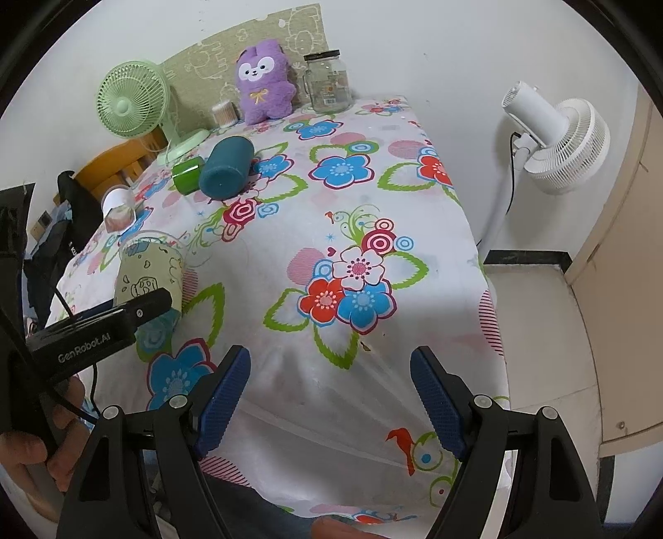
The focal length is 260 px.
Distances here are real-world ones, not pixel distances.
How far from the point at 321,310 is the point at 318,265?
0.137ft

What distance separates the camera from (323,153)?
1.080 ft

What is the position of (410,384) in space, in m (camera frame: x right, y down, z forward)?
(0.049, 0.062, 0.141)

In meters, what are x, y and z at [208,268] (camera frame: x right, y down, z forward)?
(-0.120, -0.014, 0.233)

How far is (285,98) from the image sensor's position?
0.463 meters

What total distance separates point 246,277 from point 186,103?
700 millimetres

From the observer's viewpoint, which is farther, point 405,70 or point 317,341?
point 405,70

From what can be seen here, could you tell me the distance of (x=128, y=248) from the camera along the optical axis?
0.563ft

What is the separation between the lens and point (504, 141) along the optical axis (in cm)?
53.2

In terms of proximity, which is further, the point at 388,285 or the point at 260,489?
the point at 388,285

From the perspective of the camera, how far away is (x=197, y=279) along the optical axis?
0.749 feet

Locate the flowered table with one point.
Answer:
(373,186)

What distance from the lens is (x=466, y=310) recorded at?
6.34 inches

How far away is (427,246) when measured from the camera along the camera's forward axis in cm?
20.0

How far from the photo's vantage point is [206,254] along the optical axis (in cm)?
24.7

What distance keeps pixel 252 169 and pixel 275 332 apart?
0.276m

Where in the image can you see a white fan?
(551, 137)

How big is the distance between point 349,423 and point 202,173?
0.314 meters

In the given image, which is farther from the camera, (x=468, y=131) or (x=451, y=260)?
(x=468, y=131)
